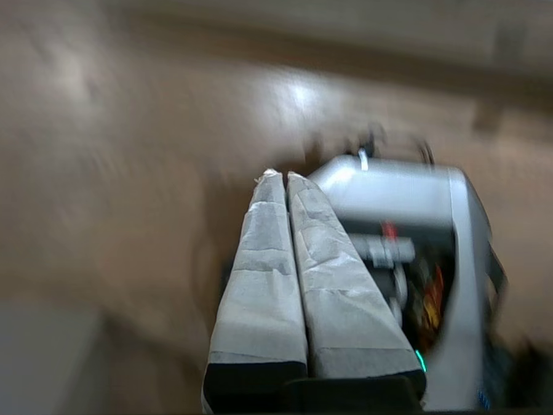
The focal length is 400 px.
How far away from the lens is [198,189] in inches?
36.34

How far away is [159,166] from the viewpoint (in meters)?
0.894

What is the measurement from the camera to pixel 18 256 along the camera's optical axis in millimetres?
888

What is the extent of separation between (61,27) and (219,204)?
19.73 inches

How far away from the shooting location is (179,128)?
88.3 centimetres

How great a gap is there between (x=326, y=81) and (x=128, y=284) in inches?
26.17

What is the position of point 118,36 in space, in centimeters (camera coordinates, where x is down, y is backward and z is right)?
(-36.0, -81.8, -33.2)

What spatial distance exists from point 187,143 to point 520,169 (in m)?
0.833

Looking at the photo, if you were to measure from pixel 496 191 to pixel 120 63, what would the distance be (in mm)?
955

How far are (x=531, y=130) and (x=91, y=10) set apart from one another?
1061 mm

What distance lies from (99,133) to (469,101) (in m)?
0.860

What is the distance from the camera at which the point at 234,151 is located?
36.14 inches

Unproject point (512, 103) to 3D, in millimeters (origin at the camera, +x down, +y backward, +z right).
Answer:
(-253, -1007, 569)

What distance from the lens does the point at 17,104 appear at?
81.5 cm

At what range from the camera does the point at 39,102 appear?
82.1cm

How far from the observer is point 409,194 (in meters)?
0.746

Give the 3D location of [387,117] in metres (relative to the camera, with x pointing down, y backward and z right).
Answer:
(-0.212, -0.963, 0.259)

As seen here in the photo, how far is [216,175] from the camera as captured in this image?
92.4cm
